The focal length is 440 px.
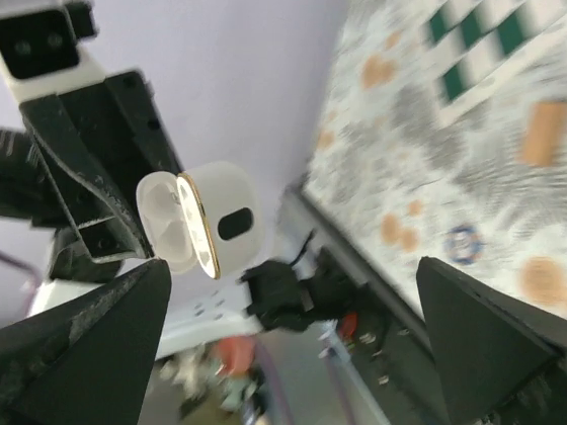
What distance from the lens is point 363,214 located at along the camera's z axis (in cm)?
60.2

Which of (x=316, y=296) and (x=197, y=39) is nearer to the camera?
(x=316, y=296)

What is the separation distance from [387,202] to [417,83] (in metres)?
0.15

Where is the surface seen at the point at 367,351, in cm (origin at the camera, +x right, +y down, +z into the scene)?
(11.1, 18.5, 57.7)

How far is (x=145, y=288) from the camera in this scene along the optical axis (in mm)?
126

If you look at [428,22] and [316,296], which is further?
[316,296]

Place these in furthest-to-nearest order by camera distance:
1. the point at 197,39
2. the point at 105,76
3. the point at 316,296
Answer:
the point at 197,39 → the point at 316,296 → the point at 105,76

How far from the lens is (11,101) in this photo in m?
0.66

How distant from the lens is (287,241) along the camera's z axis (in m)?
0.86

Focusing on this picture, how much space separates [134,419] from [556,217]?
1.124ft

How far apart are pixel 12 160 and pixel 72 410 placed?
28.0cm

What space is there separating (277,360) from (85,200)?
2.306 ft

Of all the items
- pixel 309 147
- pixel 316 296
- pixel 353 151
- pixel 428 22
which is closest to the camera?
pixel 428 22

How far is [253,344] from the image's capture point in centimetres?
99.3

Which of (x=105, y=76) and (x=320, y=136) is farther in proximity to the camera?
(x=320, y=136)

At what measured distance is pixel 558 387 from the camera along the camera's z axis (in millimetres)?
69

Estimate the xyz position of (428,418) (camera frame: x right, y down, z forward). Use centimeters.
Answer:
(15.6, 22.1, 46.3)

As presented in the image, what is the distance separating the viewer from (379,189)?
56.8cm

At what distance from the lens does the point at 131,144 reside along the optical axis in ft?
0.90

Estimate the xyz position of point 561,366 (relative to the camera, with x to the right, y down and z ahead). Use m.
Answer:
(0.044, 0.025, 0.068)

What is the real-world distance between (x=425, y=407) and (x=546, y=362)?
1.486ft

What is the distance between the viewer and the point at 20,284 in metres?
0.79

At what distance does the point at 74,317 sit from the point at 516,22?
421mm
